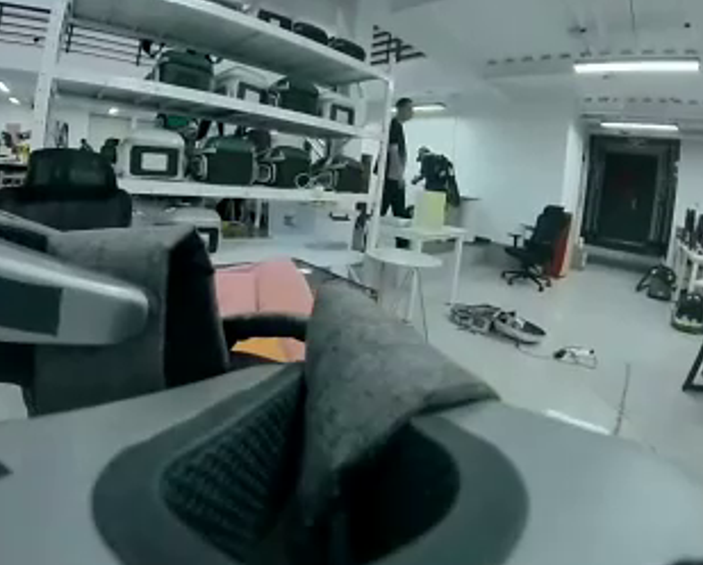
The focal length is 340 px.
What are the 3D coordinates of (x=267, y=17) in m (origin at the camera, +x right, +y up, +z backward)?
(-0.474, 1.499, -1.542)

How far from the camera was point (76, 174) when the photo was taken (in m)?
0.96

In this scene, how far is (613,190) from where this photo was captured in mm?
5211

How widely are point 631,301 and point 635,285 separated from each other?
117.9 centimetres

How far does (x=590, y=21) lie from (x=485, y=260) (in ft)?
12.96

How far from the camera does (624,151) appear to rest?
4930 millimetres

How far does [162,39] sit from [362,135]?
1.41 meters

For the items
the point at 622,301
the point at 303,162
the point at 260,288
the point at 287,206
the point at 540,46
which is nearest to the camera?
the point at 260,288

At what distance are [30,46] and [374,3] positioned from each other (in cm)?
700.3

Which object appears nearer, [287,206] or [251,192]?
[251,192]

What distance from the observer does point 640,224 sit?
16.508 ft

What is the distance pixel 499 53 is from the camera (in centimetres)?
362.2

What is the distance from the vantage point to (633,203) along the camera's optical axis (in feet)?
16.49

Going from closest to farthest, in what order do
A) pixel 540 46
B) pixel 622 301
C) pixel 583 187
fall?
1. pixel 540 46
2. pixel 622 301
3. pixel 583 187

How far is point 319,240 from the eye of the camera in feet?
7.90

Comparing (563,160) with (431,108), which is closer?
(563,160)

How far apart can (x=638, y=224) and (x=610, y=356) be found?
13.216 ft

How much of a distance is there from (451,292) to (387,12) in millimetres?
2886

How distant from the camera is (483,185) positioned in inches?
222.15

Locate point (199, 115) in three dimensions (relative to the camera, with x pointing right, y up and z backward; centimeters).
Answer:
(-95.9, 101.5, -183.7)

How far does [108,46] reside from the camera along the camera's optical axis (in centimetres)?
491.7

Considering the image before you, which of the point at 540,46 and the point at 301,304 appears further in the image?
the point at 540,46

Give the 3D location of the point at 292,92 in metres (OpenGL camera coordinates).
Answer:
(-0.351, 1.132, -1.825)
